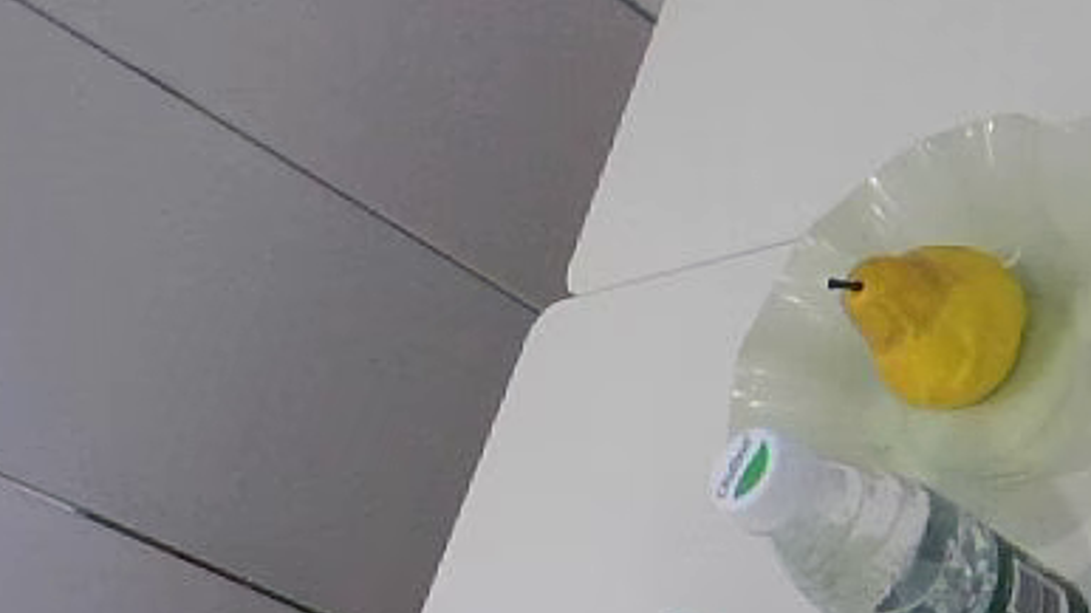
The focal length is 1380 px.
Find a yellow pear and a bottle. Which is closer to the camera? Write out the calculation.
Yellow pear: at (936, 312), depth ≈ 60.0 cm
Bottle: at (900, 566), depth ≈ 45.8 cm
Compare the depths: 45.8 < 60.0
Closer to the camera: bottle
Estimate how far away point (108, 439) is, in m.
1.330
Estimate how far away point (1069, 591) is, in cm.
50.2
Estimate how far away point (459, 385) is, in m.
1.548
